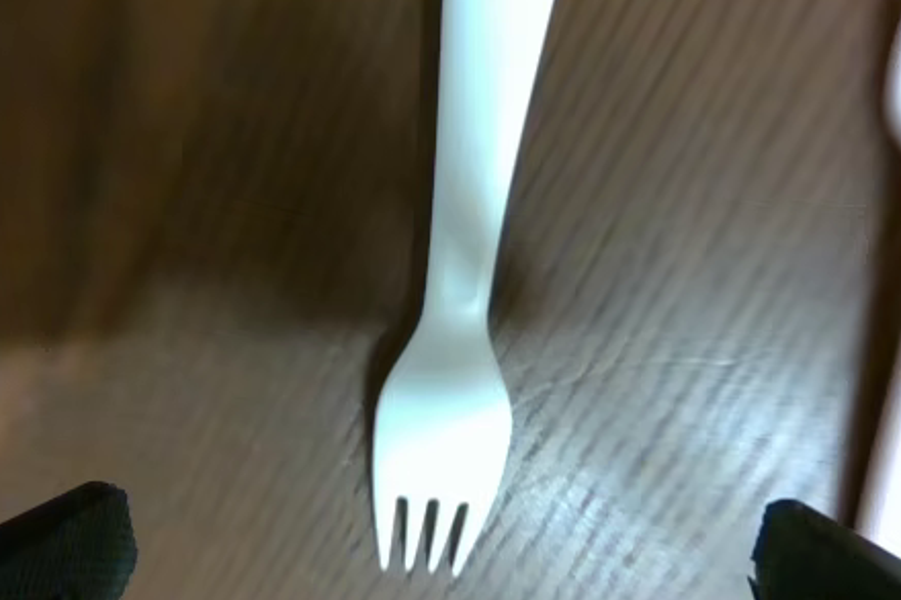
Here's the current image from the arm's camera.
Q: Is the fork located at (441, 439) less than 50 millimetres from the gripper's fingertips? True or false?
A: true
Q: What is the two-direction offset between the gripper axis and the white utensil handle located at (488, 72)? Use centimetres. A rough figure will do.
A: right 1 / up 6
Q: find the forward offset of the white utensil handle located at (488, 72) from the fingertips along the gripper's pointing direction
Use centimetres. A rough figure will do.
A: 6
